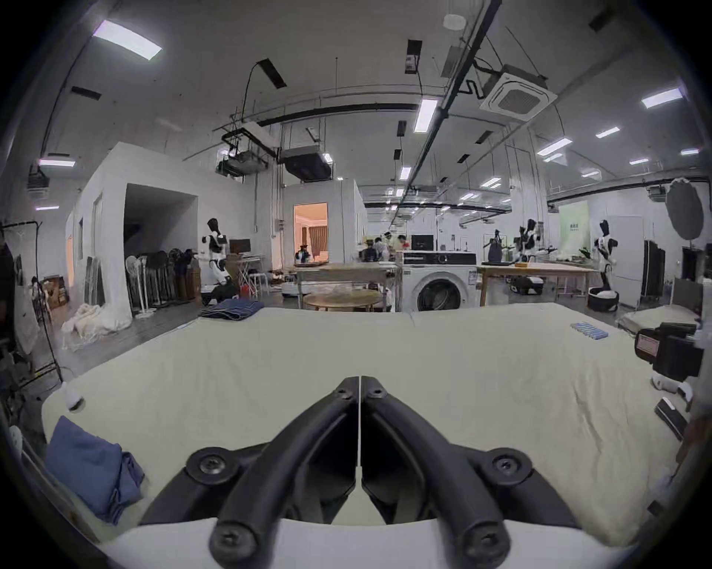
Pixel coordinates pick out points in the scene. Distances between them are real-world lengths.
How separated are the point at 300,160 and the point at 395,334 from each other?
5.588 metres

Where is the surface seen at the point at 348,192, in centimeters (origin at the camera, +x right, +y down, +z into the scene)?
(-25.9, -291.1, 620.5)

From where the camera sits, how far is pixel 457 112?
4.558 metres

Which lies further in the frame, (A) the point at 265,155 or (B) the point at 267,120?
(A) the point at 265,155

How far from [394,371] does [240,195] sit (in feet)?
21.612

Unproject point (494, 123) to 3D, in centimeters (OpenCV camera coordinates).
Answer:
(459.5, -539.2, 463.9)

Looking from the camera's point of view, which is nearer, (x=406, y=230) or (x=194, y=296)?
(x=194, y=296)

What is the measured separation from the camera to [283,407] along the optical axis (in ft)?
1.197

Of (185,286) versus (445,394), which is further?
(185,286)

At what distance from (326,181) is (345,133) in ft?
7.603

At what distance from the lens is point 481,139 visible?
19.630 feet

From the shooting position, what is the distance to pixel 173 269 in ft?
11.090

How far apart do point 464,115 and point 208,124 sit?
300.06 inches

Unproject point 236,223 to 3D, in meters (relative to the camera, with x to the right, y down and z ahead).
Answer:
(-3.378, -1.729, 5.212)

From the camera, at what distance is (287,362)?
0.544 meters

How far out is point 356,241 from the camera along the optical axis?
21.224 feet

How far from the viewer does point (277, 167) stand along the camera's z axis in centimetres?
571.8

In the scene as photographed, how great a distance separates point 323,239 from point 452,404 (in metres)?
6.822

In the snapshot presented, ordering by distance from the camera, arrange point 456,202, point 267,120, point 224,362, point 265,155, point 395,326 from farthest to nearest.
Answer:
point 456,202 → point 265,155 → point 267,120 → point 395,326 → point 224,362

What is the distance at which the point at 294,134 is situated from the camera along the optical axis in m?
6.012

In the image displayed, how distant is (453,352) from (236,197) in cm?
649.7

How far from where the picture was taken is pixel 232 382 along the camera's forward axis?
42.1cm

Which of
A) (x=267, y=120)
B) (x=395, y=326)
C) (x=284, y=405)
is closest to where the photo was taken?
(x=284, y=405)
